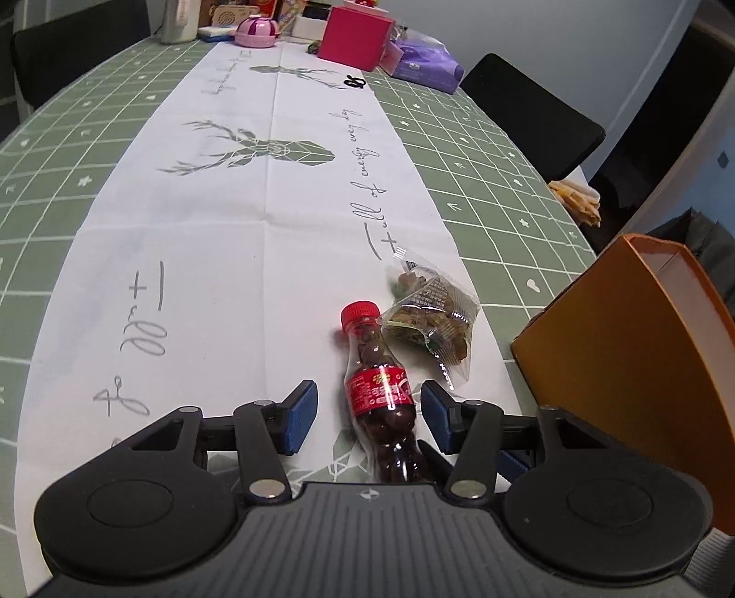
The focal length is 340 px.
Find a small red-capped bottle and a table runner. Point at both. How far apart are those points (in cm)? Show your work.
Small red-capped bottle: pixel (379, 391), depth ≈ 13.6 cm
Table runner: pixel (230, 239), depth ≈ 20.6 cm
Difference across the image ≈ 12.2 cm
Depth difference = 20.6 - 13.6 = 7.0 cm
Total distance = √(difference across the image² + depth difference²) = √(12.2² + 7.0²) = 14.1 cm
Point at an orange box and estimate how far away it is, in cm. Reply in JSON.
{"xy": [643, 368], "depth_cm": 13.6}
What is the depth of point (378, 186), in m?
0.294
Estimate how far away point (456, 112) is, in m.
0.530
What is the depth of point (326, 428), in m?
0.157
